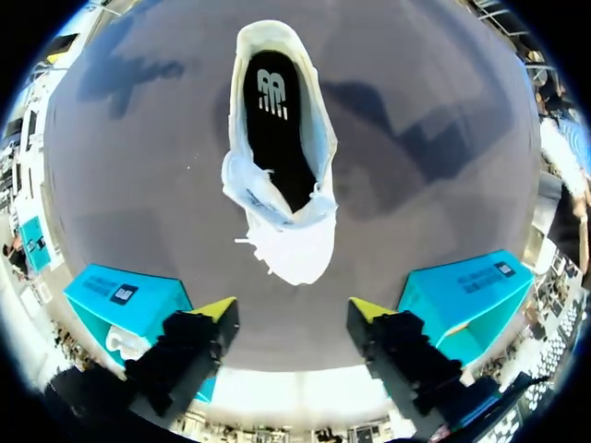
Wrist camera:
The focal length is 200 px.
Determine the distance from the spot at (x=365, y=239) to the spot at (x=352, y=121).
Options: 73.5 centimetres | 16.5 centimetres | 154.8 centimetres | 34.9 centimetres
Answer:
16.5 centimetres
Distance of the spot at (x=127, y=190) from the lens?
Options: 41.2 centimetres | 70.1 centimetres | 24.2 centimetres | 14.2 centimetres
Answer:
24.2 centimetres
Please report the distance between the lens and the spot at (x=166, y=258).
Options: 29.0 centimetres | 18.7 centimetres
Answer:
29.0 centimetres
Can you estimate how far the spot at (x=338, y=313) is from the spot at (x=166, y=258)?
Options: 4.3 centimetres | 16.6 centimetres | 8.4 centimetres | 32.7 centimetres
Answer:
32.7 centimetres
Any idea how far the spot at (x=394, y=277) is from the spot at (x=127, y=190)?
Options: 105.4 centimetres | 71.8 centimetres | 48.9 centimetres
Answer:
48.9 centimetres
